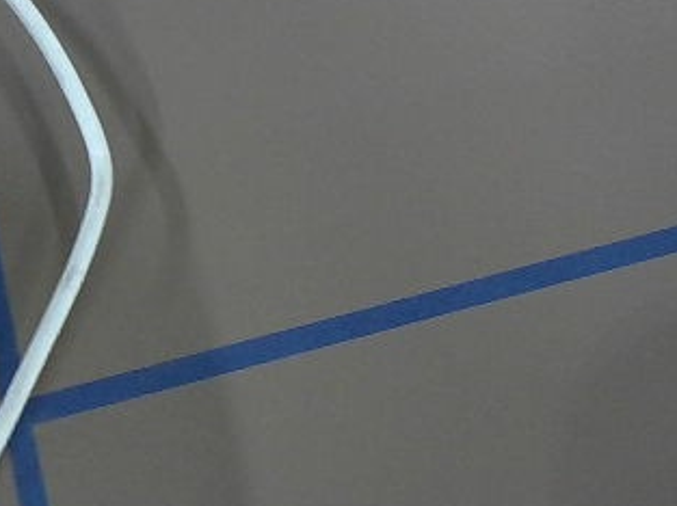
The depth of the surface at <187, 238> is 38.3 cm.
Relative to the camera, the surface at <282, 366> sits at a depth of 38.1 cm.
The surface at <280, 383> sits 38.0 cm from the camera.
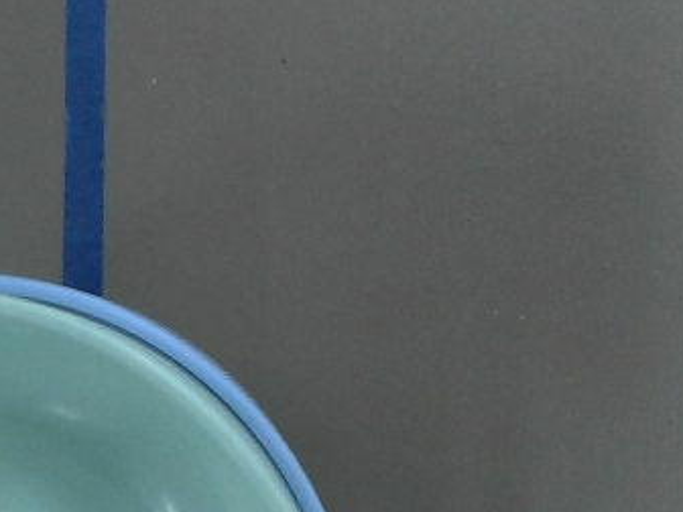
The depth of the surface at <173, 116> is 22.1 cm.
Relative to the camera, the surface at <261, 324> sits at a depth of 22.1 cm.
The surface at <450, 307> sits 22.0 cm from the camera.
